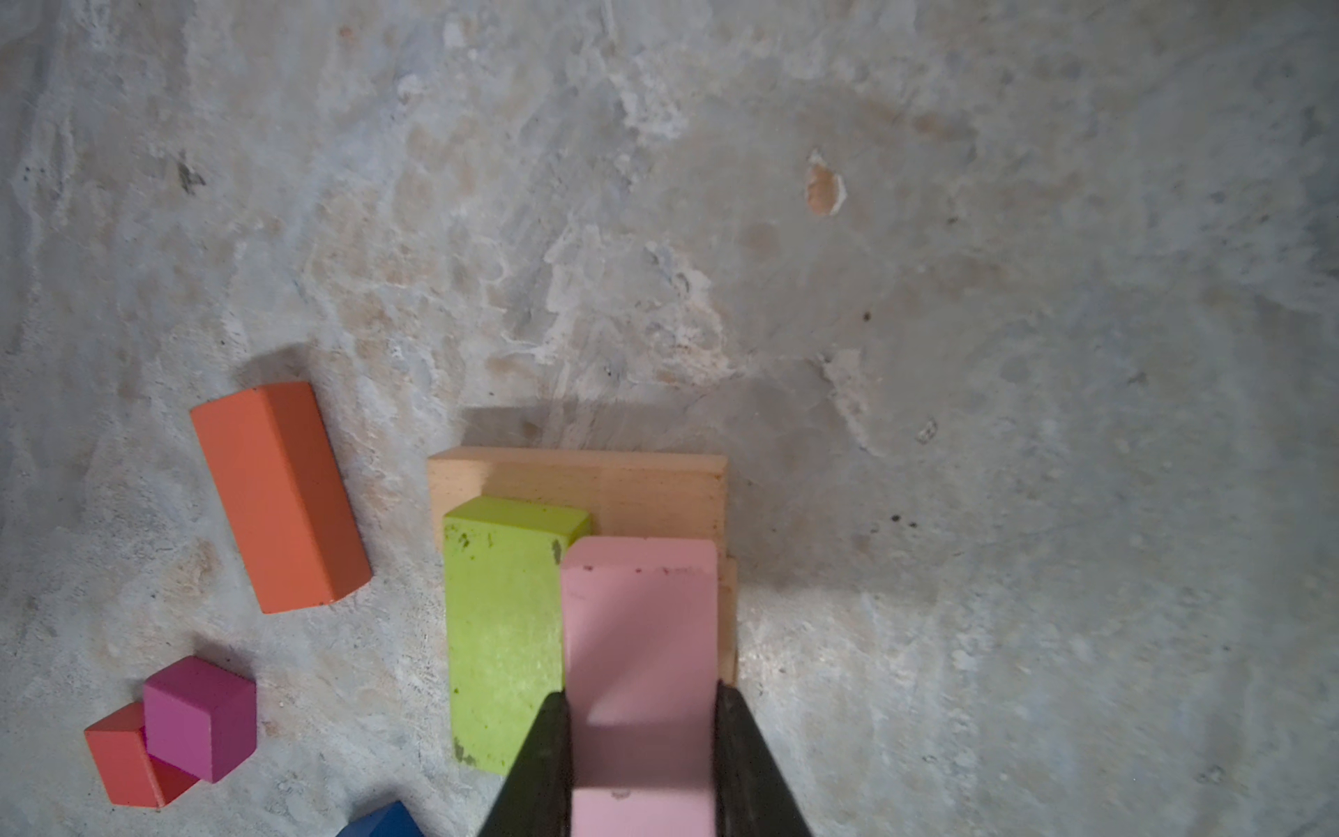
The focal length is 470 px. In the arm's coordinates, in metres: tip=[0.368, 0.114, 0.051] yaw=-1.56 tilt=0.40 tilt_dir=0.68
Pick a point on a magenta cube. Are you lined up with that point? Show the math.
Magenta cube: at (197, 699)
Where the gripper would land: (640, 720)
Error right in the picture ≈ -0.161 m
Error up in the picture ≈ -0.037 m (measured in the arm's xy plane; from this camera angle, the point appears above the landing spot)
Picture right, in the arm's axes = (cos(yaw), sin(yaw)) = (cos(-1.56), sin(-1.56)) = (0.011, -1.000)
Picture up, in the arm's axes = (-sin(yaw), cos(yaw)) = (1.000, 0.011)
Move = error right × picture right + error up × picture up = -0.161 × (0.011, -1.000) + (-0.037) × (1.000, 0.011) = (-0.039, 0.161) m
Goal = tip + move = (0.368, 0.114) + (-0.039, 0.161) = (0.329, 0.275) m
Length of the move = √((-0.039)² + 0.161²) = 0.166 m
Lined up (within 0.02 m)? 0.166 ≥ 0.02, so no
